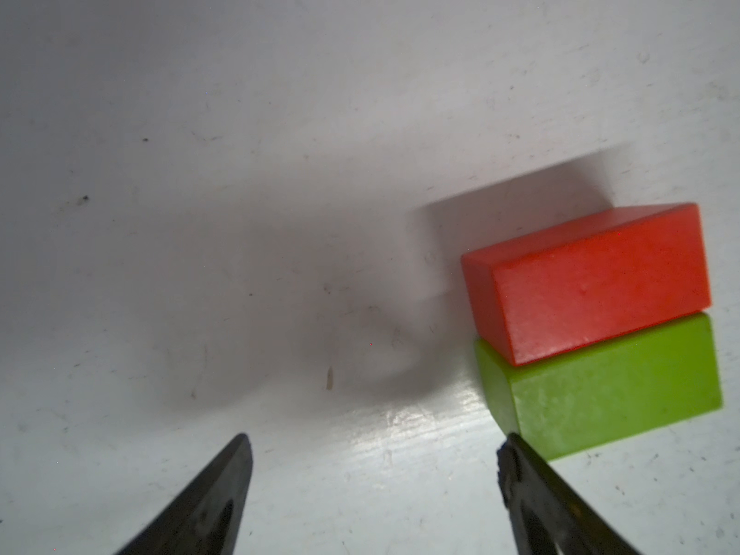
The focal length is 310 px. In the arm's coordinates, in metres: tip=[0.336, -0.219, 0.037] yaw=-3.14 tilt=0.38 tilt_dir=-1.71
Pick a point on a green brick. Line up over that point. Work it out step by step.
Green brick: at (636, 382)
Spot straight below the gripper: (370, 404)
Error right in the image ~ 0.076 m
Error up in the image ~ 0.021 m
Image right, in the arm's axes = (cos(yaw), sin(yaw)) = (cos(-3.14), sin(-3.14)) = (-1.000, -0.002)
Image up, in the arm's axes = (-sin(yaw), cos(yaw)) = (0.002, -1.000)
Move = error right * image right + error up * image up = 0.076 * (-1.000, -0.002) + 0.021 * (0.002, -1.000) = (-0.076, -0.021) m
Target = tip + move = (0.336, -0.219) + (-0.076, -0.021) = (0.260, -0.240) m
Distance to move = sqrt((-0.076)**2 + (-0.021)**2) = 0.079 m
Lined up to begin with (within 0.02 m)? 0.079 >= 0.02, so no
